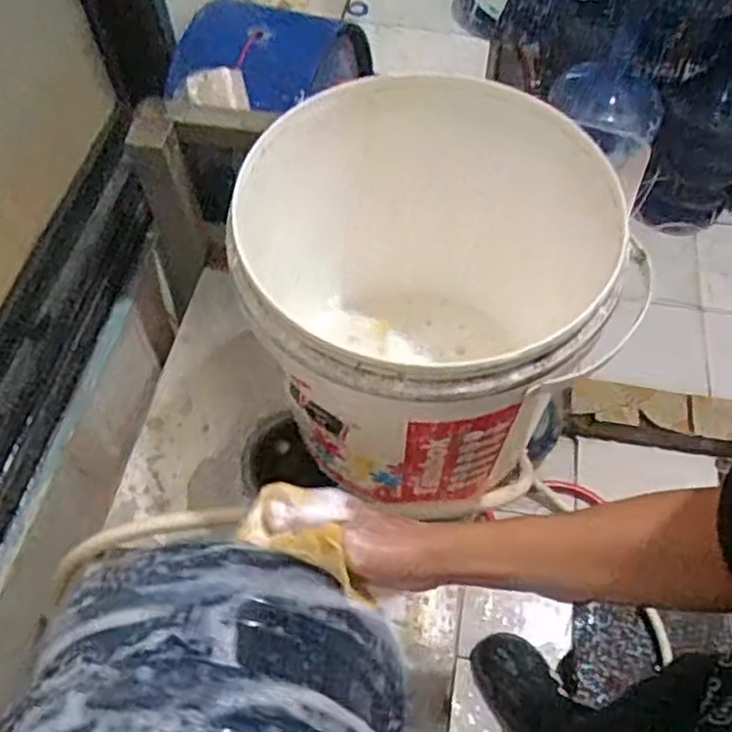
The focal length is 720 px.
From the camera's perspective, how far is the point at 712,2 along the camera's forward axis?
1.510 meters

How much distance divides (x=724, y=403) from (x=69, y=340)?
4.402 ft

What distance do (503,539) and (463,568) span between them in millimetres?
34

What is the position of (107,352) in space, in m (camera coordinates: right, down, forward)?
(-0.323, -0.018, 0.925)

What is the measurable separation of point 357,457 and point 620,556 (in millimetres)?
259

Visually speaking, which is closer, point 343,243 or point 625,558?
point 625,558

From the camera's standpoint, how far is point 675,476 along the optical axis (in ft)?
5.168

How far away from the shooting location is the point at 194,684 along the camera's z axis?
41.4 cm

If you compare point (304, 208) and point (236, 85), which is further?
point (236, 85)

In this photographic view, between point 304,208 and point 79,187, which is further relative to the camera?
point 79,187

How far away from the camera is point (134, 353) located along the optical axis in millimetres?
975

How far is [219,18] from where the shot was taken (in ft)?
2.895

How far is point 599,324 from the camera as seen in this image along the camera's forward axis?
1.693 ft

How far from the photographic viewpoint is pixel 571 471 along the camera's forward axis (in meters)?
1.554

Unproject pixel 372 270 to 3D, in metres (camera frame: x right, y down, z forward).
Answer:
(0.008, -0.108, 0.816)

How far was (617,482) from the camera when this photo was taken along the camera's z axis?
5.105ft

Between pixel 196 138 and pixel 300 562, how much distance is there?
486 millimetres

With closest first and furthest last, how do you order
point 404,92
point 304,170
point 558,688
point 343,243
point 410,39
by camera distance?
point 404,92, point 304,170, point 343,243, point 558,688, point 410,39

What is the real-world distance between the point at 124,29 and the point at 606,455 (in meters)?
1.221

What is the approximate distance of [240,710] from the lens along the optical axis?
0.409 m

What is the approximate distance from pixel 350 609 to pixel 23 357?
1.709ft

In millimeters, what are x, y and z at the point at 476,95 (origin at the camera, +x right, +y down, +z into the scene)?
(95, -234, 616)

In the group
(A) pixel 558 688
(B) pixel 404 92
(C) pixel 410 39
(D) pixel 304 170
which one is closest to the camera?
(B) pixel 404 92
